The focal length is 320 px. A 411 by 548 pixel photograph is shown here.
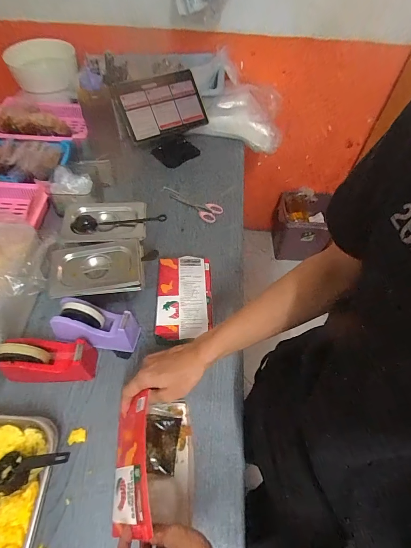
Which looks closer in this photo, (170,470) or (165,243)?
(170,470)

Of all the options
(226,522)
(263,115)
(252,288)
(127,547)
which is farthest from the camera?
(252,288)

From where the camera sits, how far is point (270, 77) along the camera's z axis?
115.1 centimetres

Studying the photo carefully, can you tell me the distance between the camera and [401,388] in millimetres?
428

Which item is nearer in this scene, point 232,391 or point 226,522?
point 226,522

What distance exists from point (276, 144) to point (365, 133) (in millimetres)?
570

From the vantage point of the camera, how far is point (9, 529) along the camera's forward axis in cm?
44.7

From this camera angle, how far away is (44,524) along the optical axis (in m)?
0.484

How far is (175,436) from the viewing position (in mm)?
525

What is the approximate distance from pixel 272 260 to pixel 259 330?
1.435 meters

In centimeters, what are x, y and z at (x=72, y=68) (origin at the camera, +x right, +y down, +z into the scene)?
(-45.9, -71.2, 109.2)

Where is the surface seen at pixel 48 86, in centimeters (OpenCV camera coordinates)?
(-55.6, -66.2, 111.6)

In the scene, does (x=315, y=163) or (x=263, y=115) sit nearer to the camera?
(x=263, y=115)

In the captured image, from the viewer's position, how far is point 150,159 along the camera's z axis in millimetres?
959

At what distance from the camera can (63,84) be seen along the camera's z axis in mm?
1140

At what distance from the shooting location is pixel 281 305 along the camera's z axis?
44.9 centimetres

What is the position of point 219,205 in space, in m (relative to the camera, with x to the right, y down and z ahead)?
(0.039, -0.191, 0.879)

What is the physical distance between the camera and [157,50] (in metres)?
1.169

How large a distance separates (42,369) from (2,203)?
1.702 feet

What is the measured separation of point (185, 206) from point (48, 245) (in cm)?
36.2

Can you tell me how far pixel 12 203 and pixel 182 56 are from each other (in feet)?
2.716

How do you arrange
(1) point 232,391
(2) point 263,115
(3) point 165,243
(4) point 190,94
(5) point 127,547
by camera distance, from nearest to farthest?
(5) point 127,547 < (1) point 232,391 < (3) point 165,243 < (4) point 190,94 < (2) point 263,115

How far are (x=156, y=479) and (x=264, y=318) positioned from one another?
308mm
